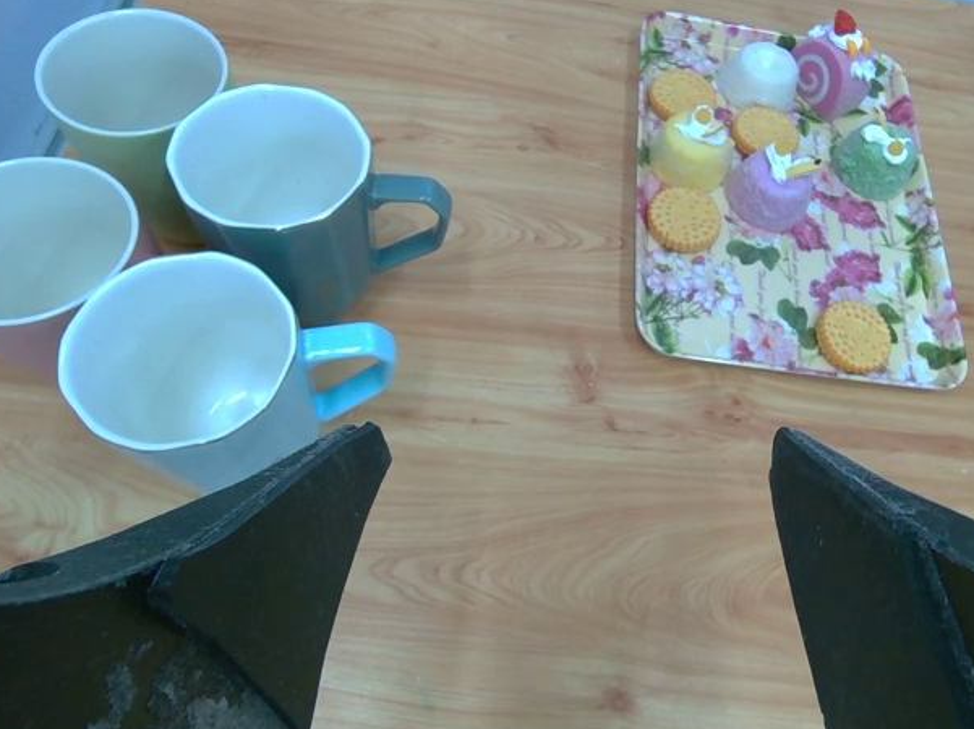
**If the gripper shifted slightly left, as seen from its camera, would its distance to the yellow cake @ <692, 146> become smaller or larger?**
larger

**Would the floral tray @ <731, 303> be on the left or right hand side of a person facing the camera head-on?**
left

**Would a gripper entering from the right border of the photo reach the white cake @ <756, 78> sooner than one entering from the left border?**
yes

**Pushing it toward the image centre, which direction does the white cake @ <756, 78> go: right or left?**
left

